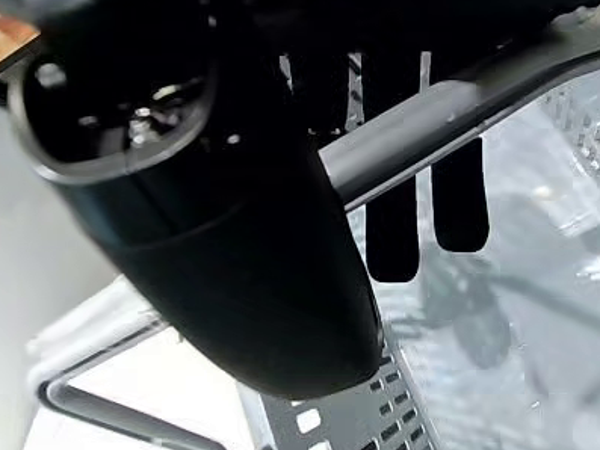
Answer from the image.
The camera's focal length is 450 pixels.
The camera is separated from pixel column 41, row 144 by 57 millimetres.
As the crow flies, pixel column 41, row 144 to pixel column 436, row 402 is 384 millimetres.
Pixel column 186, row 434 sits 209 millimetres from the camera.
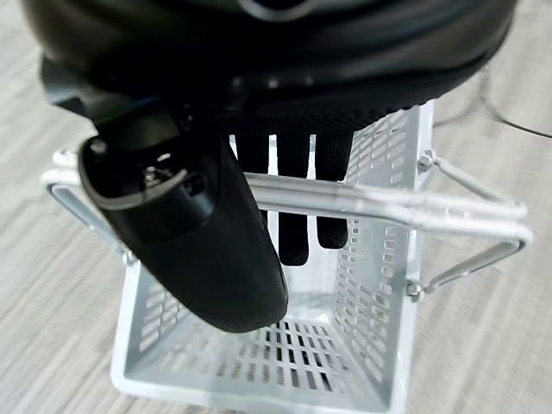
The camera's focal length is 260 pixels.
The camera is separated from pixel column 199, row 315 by 83 millimetres.
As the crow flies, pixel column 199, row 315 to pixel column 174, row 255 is 32 millimetres.
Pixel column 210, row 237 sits 61 millimetres from the camera.
